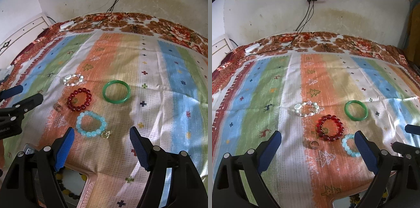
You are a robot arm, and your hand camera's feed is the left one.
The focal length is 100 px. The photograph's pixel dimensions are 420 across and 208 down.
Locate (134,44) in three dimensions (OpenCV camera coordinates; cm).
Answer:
(14.2, -27.6, 39.1)

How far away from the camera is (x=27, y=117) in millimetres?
242

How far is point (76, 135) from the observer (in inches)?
8.26

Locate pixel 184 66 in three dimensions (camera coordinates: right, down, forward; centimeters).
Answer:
(34.0, -15.9, 29.6)

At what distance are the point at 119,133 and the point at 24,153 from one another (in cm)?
17.8

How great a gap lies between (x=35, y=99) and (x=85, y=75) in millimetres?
214

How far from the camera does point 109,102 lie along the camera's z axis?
0.248 m

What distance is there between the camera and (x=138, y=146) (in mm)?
88

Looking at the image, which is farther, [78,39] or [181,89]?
[78,39]

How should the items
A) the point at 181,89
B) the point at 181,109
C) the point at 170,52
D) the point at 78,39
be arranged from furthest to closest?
the point at 78,39
the point at 170,52
the point at 181,89
the point at 181,109

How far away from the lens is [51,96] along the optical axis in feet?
0.913

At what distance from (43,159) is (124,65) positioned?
0.329 metres

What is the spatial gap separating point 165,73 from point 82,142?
317 mm

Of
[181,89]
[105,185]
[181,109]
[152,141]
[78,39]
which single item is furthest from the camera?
[78,39]

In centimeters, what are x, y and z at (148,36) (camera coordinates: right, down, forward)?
(26.3, -39.6, 44.7)

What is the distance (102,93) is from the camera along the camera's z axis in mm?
266

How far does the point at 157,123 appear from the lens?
0.659ft

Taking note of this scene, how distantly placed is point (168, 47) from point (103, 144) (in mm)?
544

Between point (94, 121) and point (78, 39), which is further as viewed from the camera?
point (78, 39)

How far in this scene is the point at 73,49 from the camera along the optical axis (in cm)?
42.5

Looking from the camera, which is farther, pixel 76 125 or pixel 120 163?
pixel 76 125

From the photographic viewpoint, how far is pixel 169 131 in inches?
7.42

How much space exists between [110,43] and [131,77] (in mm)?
243
